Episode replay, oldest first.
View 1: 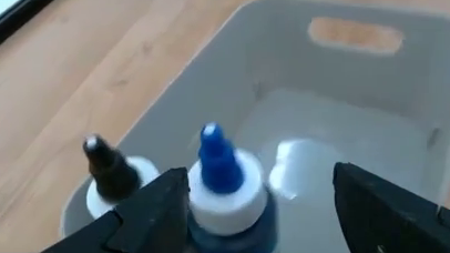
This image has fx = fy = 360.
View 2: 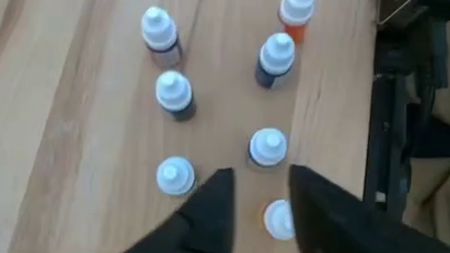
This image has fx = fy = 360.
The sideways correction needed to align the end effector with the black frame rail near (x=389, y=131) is 8.5 cm to the right.
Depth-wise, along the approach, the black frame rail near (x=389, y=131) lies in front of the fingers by 9.6 cm.
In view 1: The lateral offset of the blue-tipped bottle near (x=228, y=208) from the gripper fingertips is 0.9 cm to the left.
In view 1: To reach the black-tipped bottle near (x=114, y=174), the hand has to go left.
